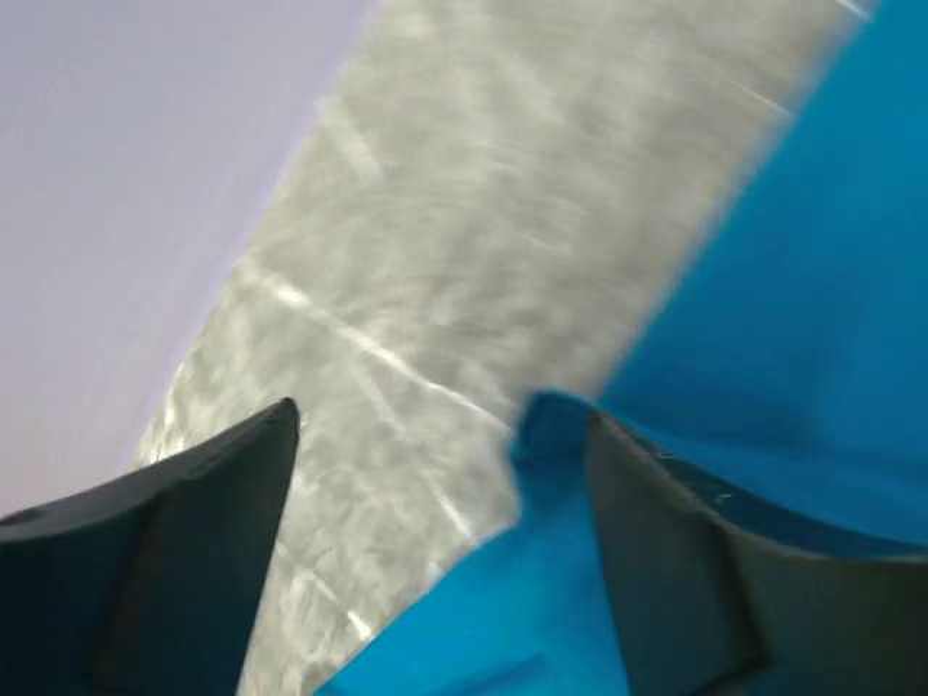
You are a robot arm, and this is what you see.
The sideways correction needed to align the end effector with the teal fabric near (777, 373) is 9.2 cm to the right.
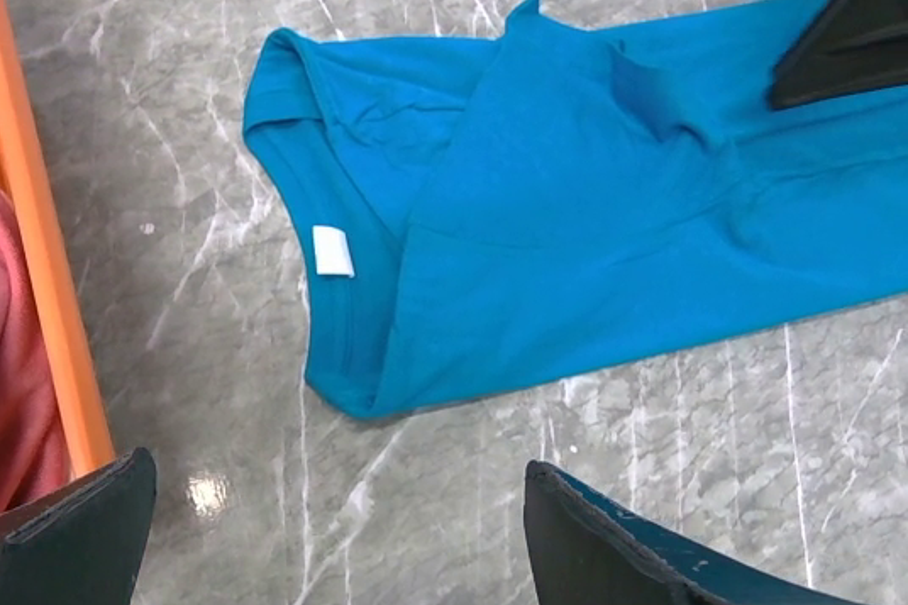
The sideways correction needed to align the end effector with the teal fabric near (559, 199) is 11.7 cm to the right.
